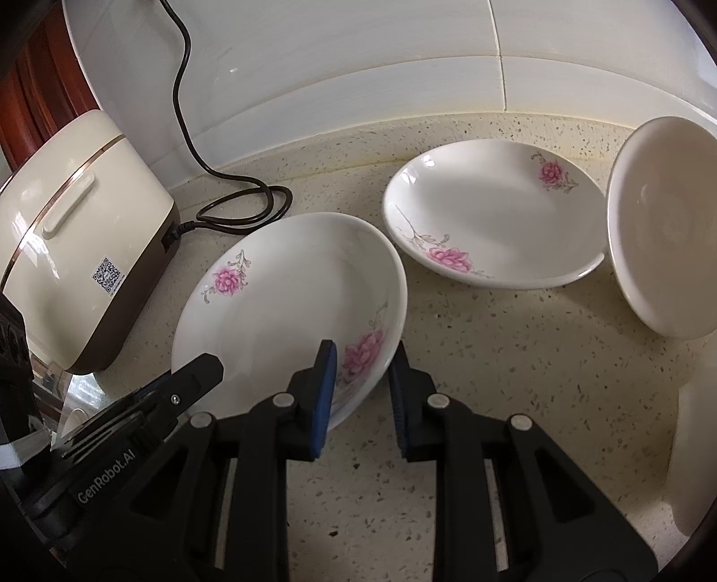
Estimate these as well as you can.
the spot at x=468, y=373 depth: 11.6 centimeters.
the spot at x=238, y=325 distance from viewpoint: 16.6 centimeters.
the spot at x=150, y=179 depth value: 23.2 centimeters.
